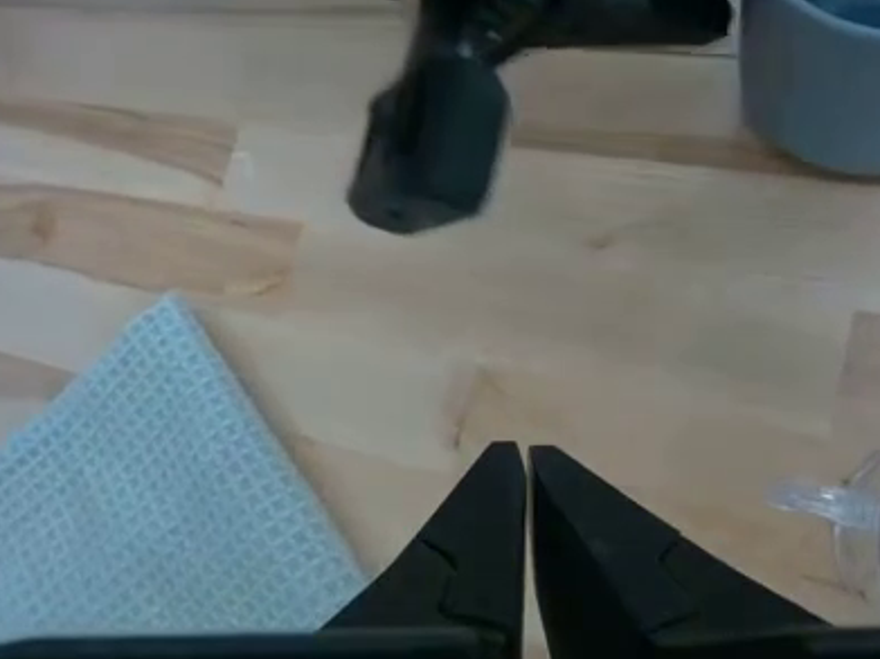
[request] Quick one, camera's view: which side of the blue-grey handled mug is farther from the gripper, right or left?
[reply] right
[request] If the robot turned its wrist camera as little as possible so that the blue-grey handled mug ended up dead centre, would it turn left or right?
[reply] right
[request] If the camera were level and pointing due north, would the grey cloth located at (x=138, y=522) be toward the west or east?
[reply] west
